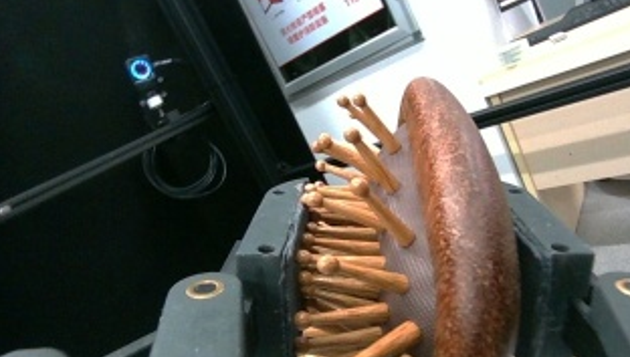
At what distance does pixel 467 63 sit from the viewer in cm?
127.9

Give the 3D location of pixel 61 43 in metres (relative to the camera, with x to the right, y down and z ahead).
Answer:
(-0.703, -0.378, 1.295)

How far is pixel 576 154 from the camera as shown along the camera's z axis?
1252 millimetres

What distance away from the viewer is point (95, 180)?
4.401 feet

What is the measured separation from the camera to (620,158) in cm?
119.0

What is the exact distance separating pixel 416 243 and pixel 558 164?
142.1 cm

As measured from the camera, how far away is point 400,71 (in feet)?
4.62

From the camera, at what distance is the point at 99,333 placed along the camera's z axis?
1301mm

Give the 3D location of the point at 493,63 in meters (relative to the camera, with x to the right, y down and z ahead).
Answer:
(0.541, -0.348, 1.286)

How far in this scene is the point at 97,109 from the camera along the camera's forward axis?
134.6 cm

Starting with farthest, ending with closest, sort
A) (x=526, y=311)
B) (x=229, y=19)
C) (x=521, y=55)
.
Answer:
1. (x=229, y=19)
2. (x=521, y=55)
3. (x=526, y=311)

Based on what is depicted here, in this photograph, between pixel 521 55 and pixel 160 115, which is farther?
pixel 160 115

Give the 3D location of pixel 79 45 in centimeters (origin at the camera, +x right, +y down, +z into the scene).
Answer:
(-66.9, -38.1, 132.3)

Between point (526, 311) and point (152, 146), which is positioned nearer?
point (526, 311)

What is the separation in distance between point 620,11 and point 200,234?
145.9 centimetres

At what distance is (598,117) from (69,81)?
1.50 metres

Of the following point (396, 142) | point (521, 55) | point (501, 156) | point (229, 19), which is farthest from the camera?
point (229, 19)

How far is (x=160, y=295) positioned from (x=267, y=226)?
4.786 ft

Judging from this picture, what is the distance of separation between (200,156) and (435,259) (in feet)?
5.07

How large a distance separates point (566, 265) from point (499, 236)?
1.5 cm

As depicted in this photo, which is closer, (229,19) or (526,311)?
(526,311)

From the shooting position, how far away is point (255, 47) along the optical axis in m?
1.56

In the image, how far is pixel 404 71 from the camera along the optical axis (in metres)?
1.40
